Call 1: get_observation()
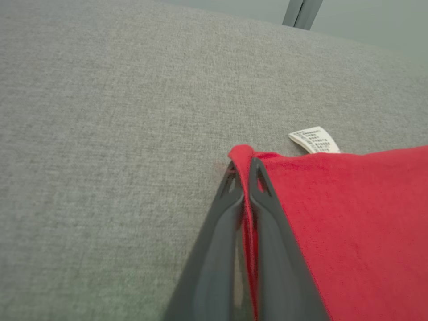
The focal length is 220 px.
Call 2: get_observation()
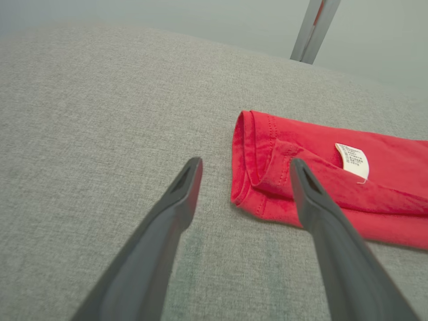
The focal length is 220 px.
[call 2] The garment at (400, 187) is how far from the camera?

The camera is separated from the garment at (400, 187) by 16.3 cm.

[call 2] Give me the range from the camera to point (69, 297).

Point (69, 297) appears at a camera distance of 11.9 cm.

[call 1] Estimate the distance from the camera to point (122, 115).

Seen from the camera, point (122, 115) lies at a depth of 12.8 cm.

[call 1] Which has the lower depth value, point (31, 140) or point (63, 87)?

Of point (31, 140) and point (63, 87), the lower depth value goes to point (31, 140).

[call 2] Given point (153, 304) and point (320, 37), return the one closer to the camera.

Of point (153, 304) and point (320, 37), nearest the camera position is point (153, 304).

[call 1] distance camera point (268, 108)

From where the picture was taken, point (268, 108) is about 14.2 cm away.

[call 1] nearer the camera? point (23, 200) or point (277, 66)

Of the two, point (23, 200) and point (277, 66), the one nearest the camera is point (23, 200).

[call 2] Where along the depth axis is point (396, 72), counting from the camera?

The distance from the camera to point (396, 72) comes out to 60.3 cm.

